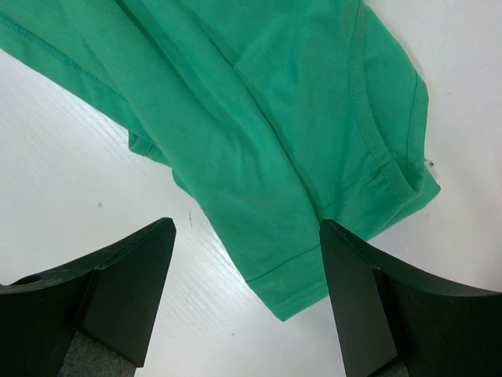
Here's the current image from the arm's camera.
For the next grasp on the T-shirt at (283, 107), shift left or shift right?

right

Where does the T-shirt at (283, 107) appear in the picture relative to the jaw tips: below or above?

above

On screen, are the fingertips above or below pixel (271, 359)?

above

